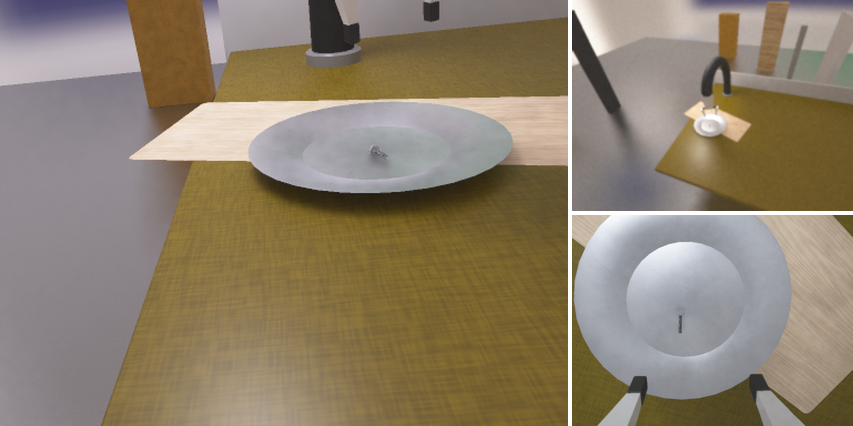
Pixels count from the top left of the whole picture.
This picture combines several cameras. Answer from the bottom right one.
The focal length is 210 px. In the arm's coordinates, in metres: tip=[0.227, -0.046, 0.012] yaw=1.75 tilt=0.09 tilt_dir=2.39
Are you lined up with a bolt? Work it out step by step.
Bolt: at (681, 315)
Where the gripper would land: (689, 323)
Gap right in the picture ≈ -0.011 m
Gap up in the picture ≈ 0.013 m
Picture right, in the arm's axes = (cos(yaw), sin(yaw)) = (cos(1.75), sin(1.75)) = (-0.178, 0.984)
Picture up, in the arm's axes = (-sin(yaw), cos(yaw)) = (-0.984, -0.178)
Move = gap right × picture right + gap up × picture up = -0.011 × (-0.178, 0.984) + 0.013 × (-0.984, -0.178) = (-0.011, -0.013) m
Target = tip + move = (0.227, -0.046) + (-0.011, -0.013) = (0.216, -0.059) m
Length of the move = √((-0.011)² + (-0.013)²) = 0.017 m
Lined up (within 0.02 m)? 0.017 < 0.02, so yes
